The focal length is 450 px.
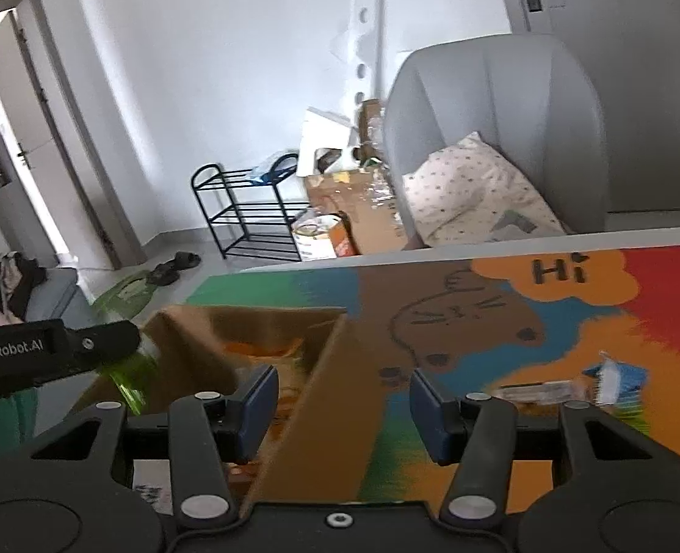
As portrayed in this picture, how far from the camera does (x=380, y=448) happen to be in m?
0.29

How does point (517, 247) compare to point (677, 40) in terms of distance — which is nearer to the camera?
point (517, 247)

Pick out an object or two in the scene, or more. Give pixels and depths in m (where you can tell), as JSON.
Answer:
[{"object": "green packet", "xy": [132, 383]}, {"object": "clear-wrapped snack", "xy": [541, 392]}, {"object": "blue packet", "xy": [617, 380], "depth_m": 0.236}]

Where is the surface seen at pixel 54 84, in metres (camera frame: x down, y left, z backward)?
(-1.158, 1.745, -2.206)

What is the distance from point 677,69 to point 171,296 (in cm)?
255.8

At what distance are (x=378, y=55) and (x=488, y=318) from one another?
1613mm

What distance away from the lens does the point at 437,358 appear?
13.72 inches

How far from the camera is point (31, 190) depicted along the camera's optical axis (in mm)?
3071

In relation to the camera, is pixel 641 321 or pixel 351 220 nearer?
pixel 641 321

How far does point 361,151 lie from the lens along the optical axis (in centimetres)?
177.6

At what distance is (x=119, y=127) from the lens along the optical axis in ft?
8.18

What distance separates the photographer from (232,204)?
2.45 meters

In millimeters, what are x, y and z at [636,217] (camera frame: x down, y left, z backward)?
(-249, -1278, -1662)

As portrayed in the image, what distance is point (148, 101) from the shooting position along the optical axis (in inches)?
91.28

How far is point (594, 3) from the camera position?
1279mm

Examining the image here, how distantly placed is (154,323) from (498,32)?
1.71 m

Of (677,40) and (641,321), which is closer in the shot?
(641,321)

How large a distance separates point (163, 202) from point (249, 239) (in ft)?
2.33
